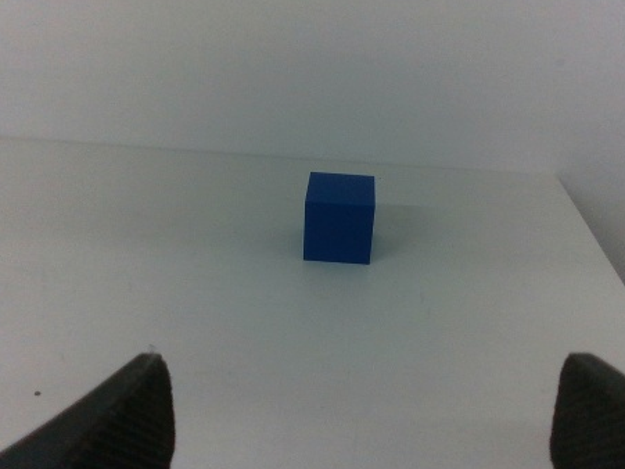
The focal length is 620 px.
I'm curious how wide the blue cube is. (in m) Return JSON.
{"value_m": 0.051}

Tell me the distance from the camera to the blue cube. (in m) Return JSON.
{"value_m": 0.456}

